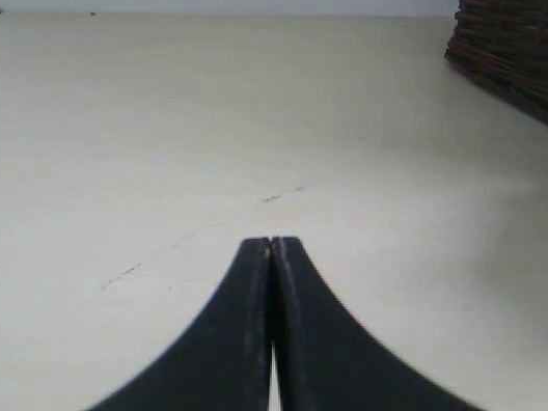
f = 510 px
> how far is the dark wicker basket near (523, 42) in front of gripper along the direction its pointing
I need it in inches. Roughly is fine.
14
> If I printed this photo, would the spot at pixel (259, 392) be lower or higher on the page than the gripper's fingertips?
lower
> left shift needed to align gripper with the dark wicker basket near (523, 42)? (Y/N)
N
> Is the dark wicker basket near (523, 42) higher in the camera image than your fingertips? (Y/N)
Y
